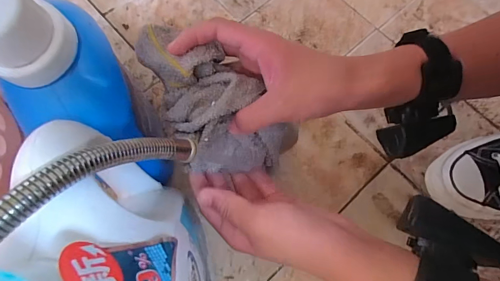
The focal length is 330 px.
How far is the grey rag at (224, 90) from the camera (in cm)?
28.9
